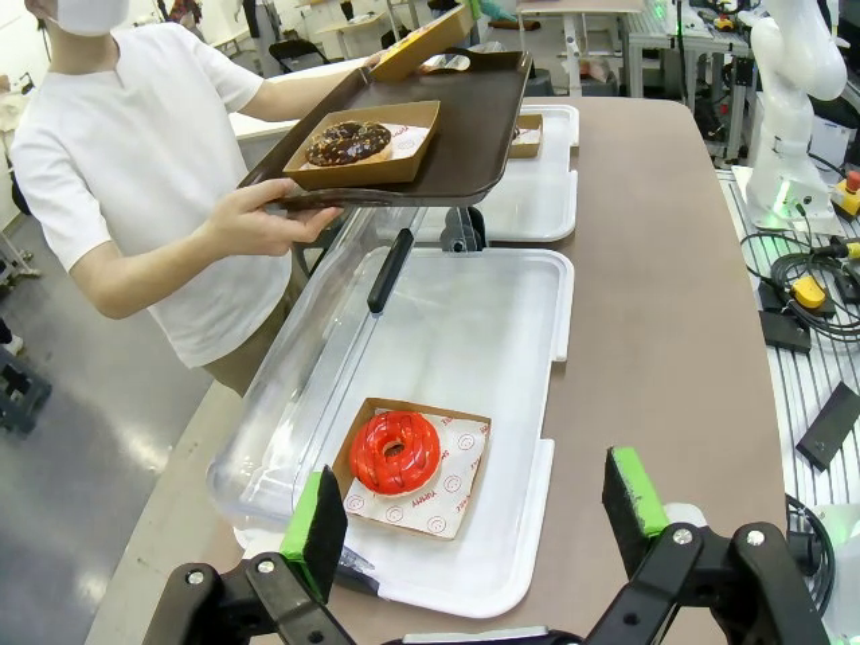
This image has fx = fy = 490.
Operator: Determine the physical width of the red-glazed donut. [inches]
Robot: 3.4 inches
Operator: Find the depth of the red-glazed donut. [inches]
Robot: 17.9 inches
Operator: How far is the black handle at 390,272 to the red-glazed donut at 390,470 (inches)?
Robot: 7.5 inches
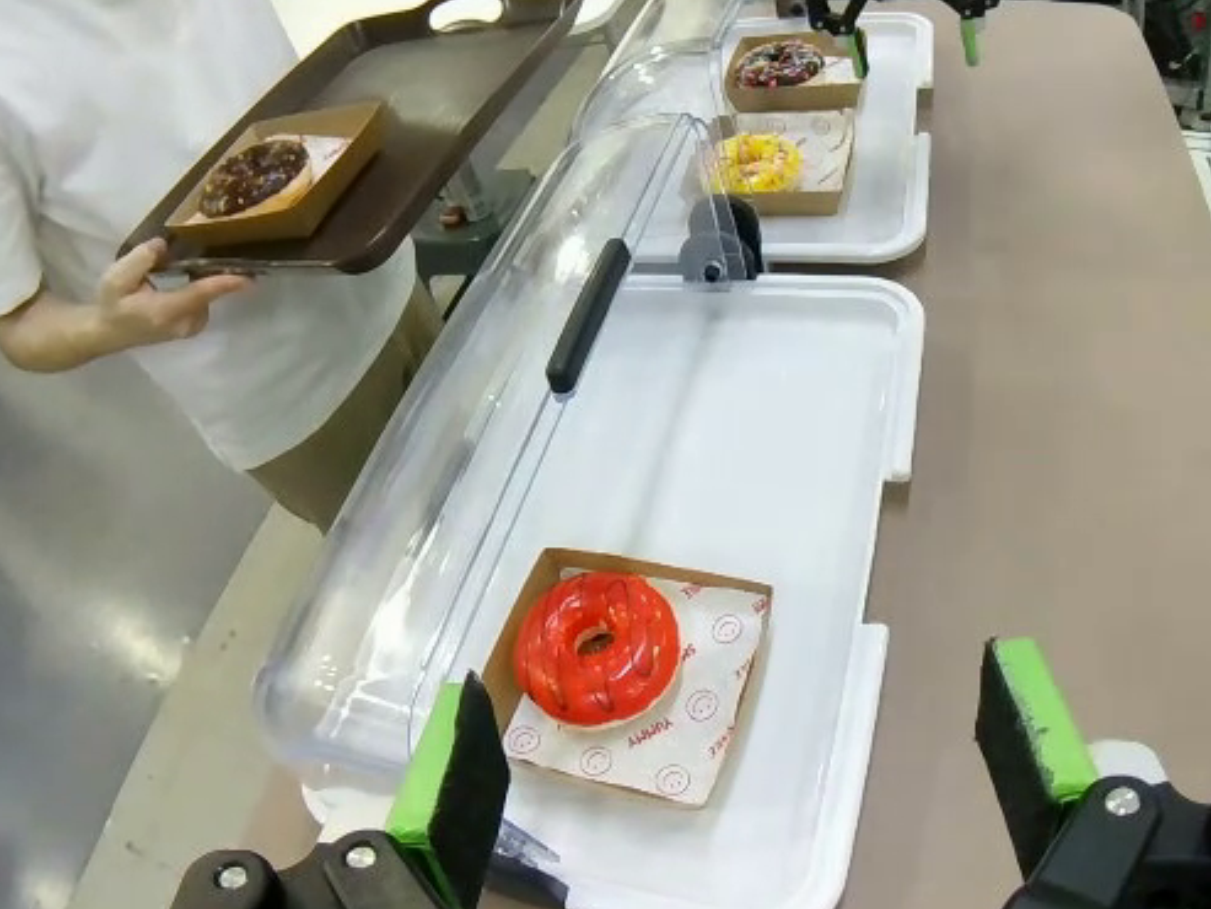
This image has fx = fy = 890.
Operator: Find the depth of the black handle at 593,305. [inches]
Robot: 15.8 inches
Operator: How far is the dark tray at 445,79 to the black handle at 593,305 (inches)?
Robot: 15.2 inches
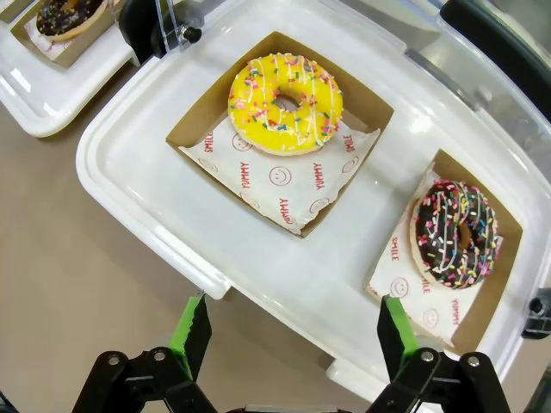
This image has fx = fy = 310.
Operator: Find the depth of the sprinkled dark donut at 56,19. [inches]
Robot: 9.2 inches
Operator: How far is the sprinkled dark donut at 56,19 to the yellow donut at 278,131 (inches)?
Robot: 11.4 inches
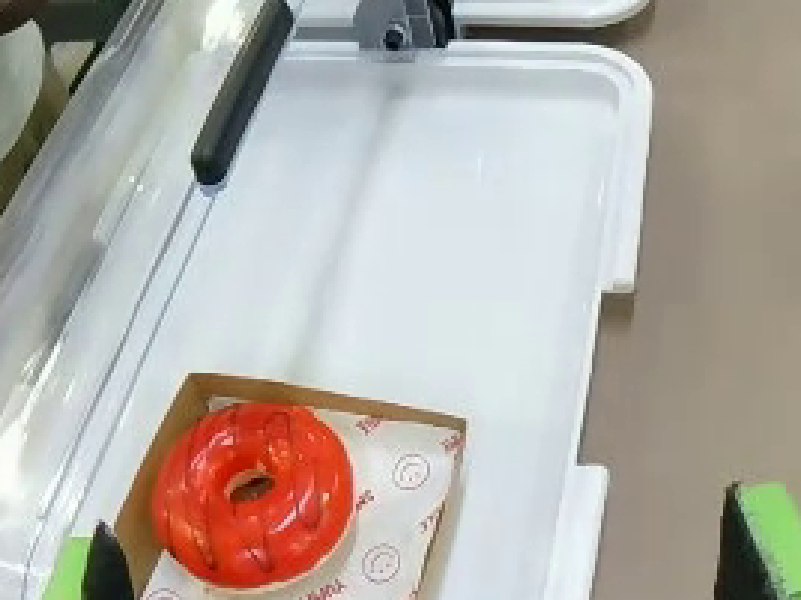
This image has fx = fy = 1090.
Operator: Find the depth of the red-glazed donut. [inches]
Robot: 17.9 inches
Operator: How far is the black handle at 216,147 to the red-glazed donut at 243,535 (inches)?
Robot: 7.0 inches
